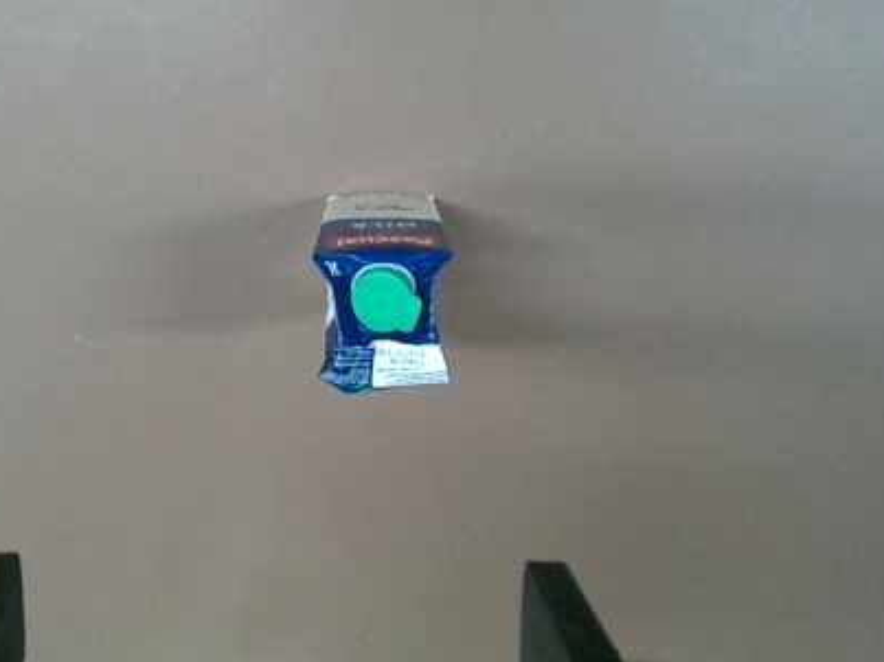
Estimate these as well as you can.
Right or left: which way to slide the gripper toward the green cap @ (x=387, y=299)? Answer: Right
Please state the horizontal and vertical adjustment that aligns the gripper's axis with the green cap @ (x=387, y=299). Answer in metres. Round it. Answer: 0.04 m right; 0.03 m up
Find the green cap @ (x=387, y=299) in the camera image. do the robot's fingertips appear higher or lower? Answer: Lower
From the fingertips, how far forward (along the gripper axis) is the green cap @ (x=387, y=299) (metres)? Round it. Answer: 0.26 m
